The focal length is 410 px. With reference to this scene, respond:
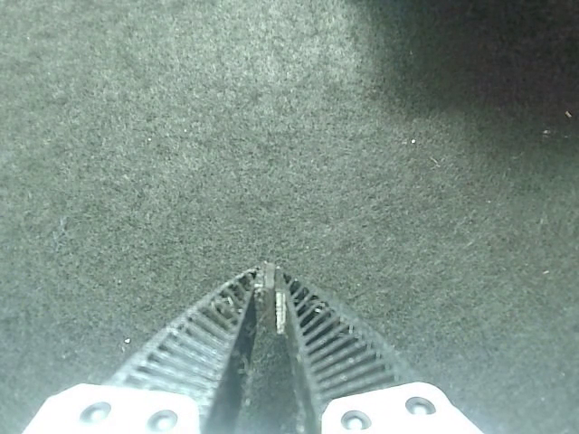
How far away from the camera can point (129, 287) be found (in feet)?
0.493

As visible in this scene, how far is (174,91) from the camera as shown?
6.19 inches

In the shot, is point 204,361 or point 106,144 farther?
point 106,144

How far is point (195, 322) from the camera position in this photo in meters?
0.113

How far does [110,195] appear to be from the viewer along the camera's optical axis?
15.6 cm

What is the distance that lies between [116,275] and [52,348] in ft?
0.118

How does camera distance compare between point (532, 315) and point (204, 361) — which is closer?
point (204, 361)

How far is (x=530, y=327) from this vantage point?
0.133 meters

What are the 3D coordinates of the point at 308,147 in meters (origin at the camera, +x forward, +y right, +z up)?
(0.148, 0.009, 0.023)

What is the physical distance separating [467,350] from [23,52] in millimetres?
204

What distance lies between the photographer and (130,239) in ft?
0.500

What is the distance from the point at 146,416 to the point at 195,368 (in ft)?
0.064

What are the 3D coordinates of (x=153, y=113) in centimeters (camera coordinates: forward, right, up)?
(15.7, -5.0, 3.7)

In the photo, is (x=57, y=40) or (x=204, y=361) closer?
(x=204, y=361)

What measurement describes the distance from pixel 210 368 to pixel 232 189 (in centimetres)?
6.9

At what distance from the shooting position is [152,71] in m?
0.159

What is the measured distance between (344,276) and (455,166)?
53mm

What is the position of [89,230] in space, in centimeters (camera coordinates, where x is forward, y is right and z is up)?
(15.5, -7.4, -0.7)

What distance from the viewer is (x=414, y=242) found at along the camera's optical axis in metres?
0.139

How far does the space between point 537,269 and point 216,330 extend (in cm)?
10.4

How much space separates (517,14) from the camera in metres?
0.143
